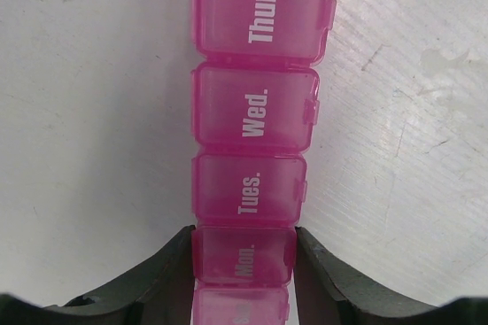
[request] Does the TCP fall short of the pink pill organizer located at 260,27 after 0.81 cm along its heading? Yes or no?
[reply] yes
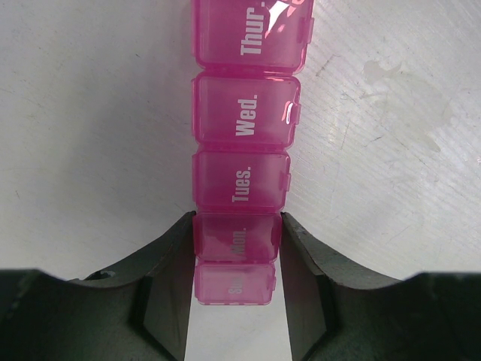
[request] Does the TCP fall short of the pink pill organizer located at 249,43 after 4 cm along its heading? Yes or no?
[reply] no
